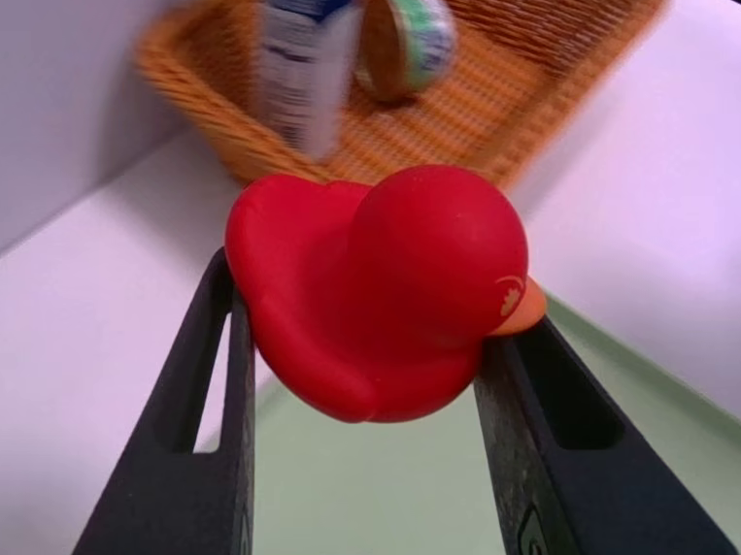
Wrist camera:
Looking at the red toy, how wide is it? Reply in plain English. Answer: That'd be about 4.2 centimetres.
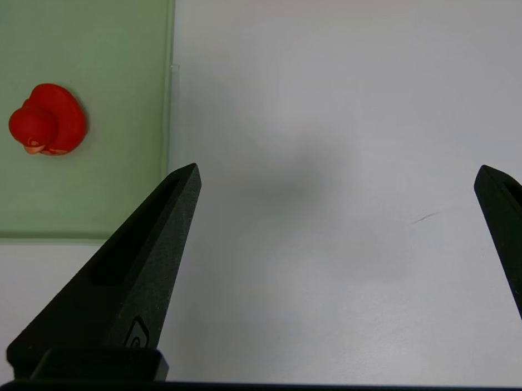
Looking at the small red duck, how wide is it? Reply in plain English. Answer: That'd be about 4.9 centimetres.
